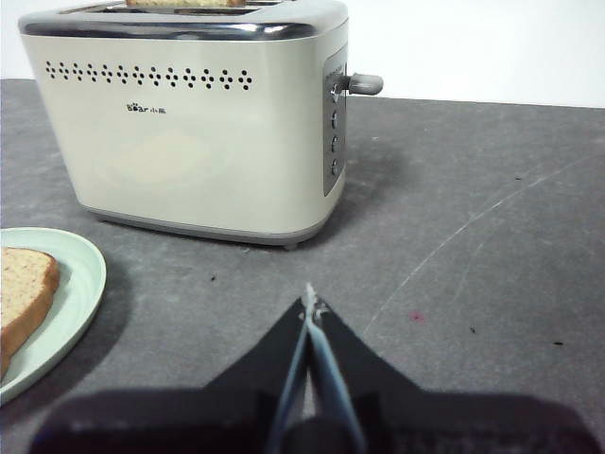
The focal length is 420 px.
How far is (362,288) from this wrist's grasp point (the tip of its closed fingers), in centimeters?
19.7

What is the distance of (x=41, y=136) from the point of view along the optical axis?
1.998 ft

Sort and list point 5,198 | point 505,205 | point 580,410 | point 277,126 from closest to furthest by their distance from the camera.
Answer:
point 580,410 → point 277,126 → point 505,205 → point 5,198

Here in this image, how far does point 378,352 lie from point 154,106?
0.757ft

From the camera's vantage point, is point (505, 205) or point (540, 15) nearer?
point (505, 205)

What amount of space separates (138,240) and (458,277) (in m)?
0.276

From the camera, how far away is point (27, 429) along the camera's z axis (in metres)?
0.231

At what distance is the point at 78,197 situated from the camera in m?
0.390

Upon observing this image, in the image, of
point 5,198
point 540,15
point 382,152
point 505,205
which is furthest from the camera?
point 540,15

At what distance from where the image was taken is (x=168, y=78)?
0.293 m

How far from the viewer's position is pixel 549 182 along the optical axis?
18.31 inches

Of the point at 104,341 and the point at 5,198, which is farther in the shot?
the point at 5,198

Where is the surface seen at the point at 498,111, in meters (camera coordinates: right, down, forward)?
(0.294, -0.179, 0.669)

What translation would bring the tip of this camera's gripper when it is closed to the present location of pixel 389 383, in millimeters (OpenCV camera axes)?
(15, 5, -51)

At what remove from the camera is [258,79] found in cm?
28.1

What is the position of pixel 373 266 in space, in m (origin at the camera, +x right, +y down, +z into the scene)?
(0.052, 0.033, 0.348)

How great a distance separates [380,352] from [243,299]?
0.107 metres

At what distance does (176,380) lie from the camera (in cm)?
25.7

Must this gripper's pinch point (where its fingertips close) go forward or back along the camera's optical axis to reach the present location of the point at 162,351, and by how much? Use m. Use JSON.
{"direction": "forward", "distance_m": 0.143}

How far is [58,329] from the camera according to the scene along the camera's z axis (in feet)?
0.946

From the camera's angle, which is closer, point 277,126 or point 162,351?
point 162,351

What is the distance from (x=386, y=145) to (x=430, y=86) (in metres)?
0.218

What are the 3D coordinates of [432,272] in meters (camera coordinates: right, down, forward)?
(0.097, 0.038, 0.340)

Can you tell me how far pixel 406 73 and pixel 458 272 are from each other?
473 millimetres

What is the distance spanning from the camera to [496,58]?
0.666 m

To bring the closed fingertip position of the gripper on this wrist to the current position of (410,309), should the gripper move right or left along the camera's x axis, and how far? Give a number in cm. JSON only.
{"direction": "right", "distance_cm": 7.2}

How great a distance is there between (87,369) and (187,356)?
61 millimetres
